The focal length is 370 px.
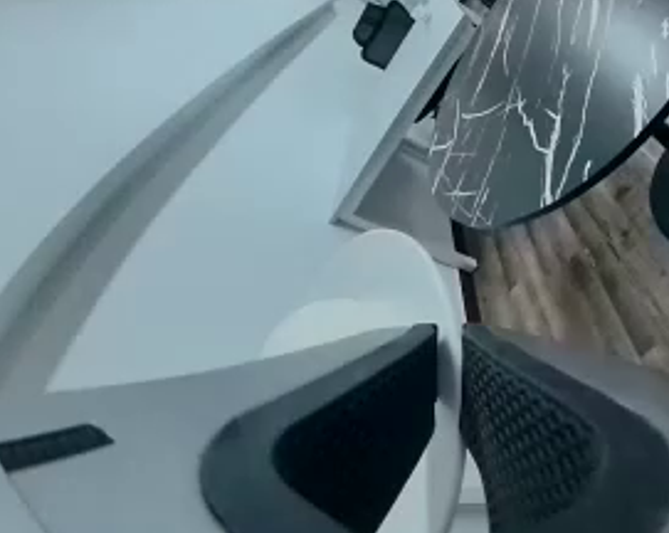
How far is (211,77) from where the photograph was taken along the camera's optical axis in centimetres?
162.9

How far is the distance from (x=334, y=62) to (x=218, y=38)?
104.6cm

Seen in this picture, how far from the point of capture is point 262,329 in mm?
1217

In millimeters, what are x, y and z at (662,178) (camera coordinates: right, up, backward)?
(963, 196, -813)

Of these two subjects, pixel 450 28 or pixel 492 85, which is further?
pixel 450 28

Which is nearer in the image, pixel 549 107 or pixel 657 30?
pixel 657 30

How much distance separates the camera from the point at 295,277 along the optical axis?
4.529 ft

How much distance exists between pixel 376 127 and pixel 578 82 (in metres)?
1.153

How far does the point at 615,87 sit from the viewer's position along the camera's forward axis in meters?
0.306

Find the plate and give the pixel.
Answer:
(406,280)

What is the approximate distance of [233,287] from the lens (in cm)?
125.6

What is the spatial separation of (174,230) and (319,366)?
1.298 meters

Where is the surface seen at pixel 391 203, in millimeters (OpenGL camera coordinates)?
(278, 309, -1872)

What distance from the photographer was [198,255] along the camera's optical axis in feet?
4.148

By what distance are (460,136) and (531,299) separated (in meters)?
0.873

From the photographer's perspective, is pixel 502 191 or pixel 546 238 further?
pixel 546 238

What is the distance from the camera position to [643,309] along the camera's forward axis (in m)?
0.841

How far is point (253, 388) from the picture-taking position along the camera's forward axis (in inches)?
3.39
